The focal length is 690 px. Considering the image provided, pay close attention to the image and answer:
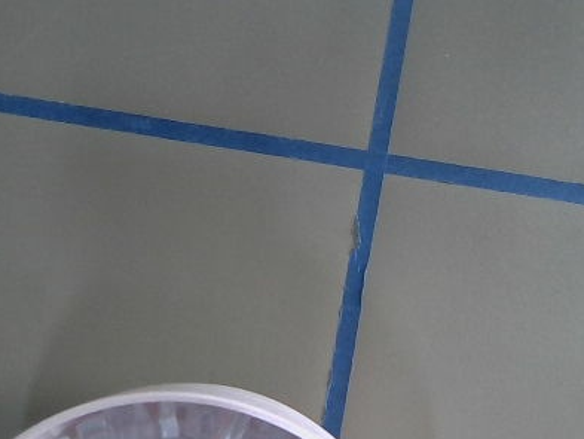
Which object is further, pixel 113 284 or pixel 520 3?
pixel 113 284

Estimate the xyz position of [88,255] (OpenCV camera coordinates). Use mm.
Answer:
(-105, 18, 357)

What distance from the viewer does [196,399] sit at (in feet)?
0.840

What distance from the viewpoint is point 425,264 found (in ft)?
1.133

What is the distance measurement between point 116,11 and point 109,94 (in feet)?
0.141

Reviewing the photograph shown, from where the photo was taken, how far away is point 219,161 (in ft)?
1.147

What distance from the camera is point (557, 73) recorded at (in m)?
0.335

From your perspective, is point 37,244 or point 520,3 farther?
point 37,244

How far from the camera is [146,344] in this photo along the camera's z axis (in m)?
0.357

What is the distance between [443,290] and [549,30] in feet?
0.459

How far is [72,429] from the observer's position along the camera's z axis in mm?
302

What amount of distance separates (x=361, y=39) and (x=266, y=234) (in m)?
0.110

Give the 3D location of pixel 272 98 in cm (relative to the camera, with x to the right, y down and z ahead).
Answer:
(-1.0, -6.1, 34.6)

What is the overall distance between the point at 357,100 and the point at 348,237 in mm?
69

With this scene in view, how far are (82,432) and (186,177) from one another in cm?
12.7

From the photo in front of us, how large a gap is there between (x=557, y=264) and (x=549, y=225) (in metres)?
0.020

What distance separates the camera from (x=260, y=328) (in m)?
0.353

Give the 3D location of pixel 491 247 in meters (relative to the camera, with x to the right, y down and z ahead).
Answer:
(0.099, 0.014, 0.343)

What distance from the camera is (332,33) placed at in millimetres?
342

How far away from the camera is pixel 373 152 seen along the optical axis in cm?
34.4
